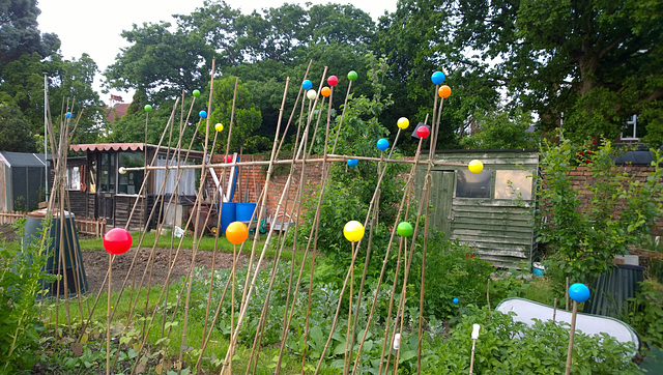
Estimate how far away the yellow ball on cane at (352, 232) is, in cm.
137.1
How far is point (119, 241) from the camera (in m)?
1.18
